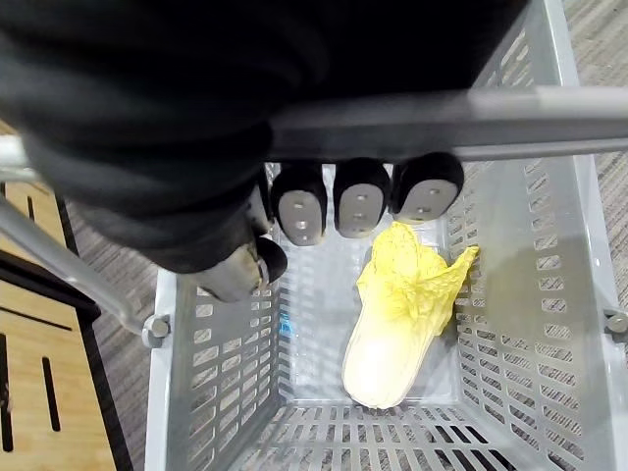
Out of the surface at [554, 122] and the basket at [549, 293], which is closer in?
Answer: The surface at [554, 122]
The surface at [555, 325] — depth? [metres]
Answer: 0.177 metres
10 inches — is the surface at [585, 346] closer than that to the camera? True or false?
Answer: True
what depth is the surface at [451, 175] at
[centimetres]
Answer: 8.1 centimetres
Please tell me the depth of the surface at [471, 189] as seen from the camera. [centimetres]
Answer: 27.6 centimetres
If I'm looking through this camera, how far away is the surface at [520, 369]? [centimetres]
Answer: 21.7 centimetres
